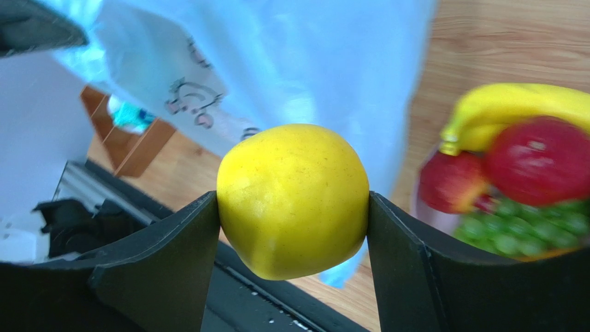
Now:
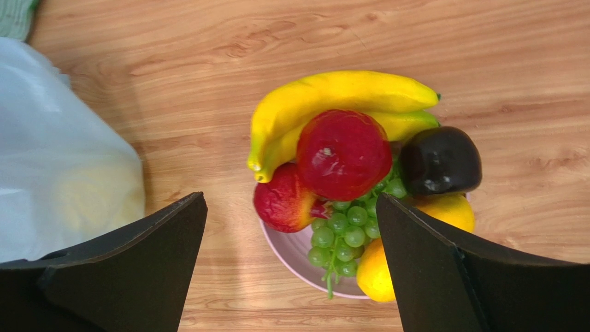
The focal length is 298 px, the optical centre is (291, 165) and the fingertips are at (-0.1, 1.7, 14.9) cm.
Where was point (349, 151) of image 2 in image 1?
[557, 153]
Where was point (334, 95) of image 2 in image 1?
[555, 106]
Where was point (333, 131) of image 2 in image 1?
[549, 132]
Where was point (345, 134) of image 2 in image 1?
[560, 140]
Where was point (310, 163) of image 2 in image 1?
[509, 151]
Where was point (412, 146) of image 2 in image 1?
out of view
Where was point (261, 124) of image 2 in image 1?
[470, 106]
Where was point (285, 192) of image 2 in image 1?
[463, 171]
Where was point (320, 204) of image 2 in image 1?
[487, 197]
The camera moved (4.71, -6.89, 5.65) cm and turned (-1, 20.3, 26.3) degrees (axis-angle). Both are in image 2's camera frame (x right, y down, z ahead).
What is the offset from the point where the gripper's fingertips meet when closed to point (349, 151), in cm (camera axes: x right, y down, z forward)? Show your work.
Same point in image 1: (557, 153)
Lens distortion: small
With the camera's turn undone = (557, 153) rotated by (1, -20.3, -26.3) degrees = (386, 77)
Disparity in y = 77 − 151 = -74 px
Pixels from centre = 77 − 165 = -88 px
Depth = (focal length × move down − pixels from centre × move ahead) ÷ disparity = (298 × (-6.89) − (-88) × 5.65) ÷ (-74) = (-2053.22 − (-497.2)) ÷ (-74) = -1556.02 ÷ (-74) = 21.0 cm
Right of the camera = (x − centre x) × depth ÷ focal length = (349 − 291) × 21.0 ÷ 298 = 4.1 cm
Down from the camera = (y − centre y) × depth ÷ focal length = (151 − 165) × 21.0 ÷ 298 = -1.0 cm
Offset = (right, down, depth) − fingertips = (4.1, -1.0, 21.0) − (-0.1, 1.7, 14.9) = (4.2, -2.7, 6.1) cm
Is that point where the fingertips would close? no
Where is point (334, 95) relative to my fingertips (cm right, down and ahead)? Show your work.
Same point in image 1: (555, 106)
Lens distortion: small
With the camera's turn undone = (555, 106) rotated by (1, -20.3, -26.3) degrees = (369, 42)
Disparity in y = 42 − 95 = -53 px
Pixels from centre = 42 − 165 = -123 px
Depth = (focal length × move down − pixels from centre × move ahead) ÷ disparity = (298 × (-6.89) − (-123) × 5.65) ÷ (-53) = (-2053.22 − (-694.95)) ÷ (-53) = -1358.27 ÷ (-53) = 25.6 cm
Right of the camera = (x − centre x) × depth ÷ focal length = (334 − 291) × 25.6 ÷ 298 = 3.7 cm
Down from the camera = (y − centre y) × depth ÷ focal length = (95 − 165) × 25.6 ÷ 298 = -6.0 cm
Offset = (right, down, depth) − fingertips = (3.7, -6.0, 25.6) − (-0.1, 1.7, 14.9) = (3.8, -7.7, 10.7) cm
Is that point where the fingertips would close? no
